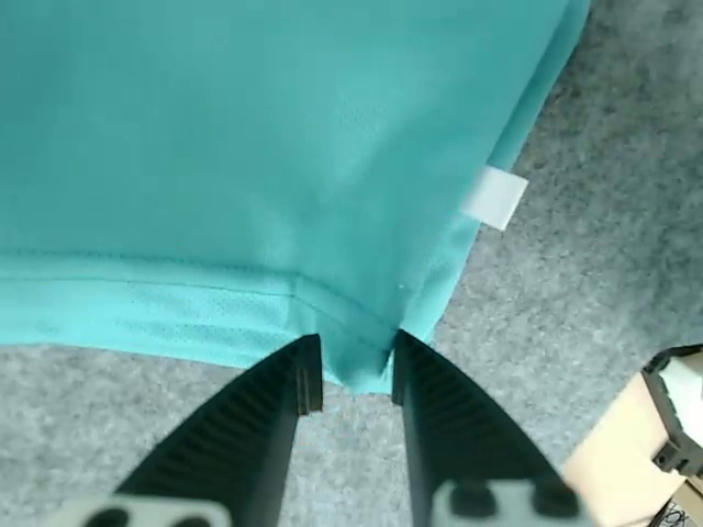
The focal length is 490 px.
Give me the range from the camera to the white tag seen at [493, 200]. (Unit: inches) around 5.1 inches
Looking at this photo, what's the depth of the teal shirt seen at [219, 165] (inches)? around 4.7 inches
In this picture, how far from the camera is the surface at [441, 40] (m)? around 0.114 meters
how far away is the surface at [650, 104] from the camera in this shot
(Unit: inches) around 5.5 inches
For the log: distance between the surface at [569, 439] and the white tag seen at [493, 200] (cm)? around 11.5 centimeters
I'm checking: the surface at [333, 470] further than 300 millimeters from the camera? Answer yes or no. no
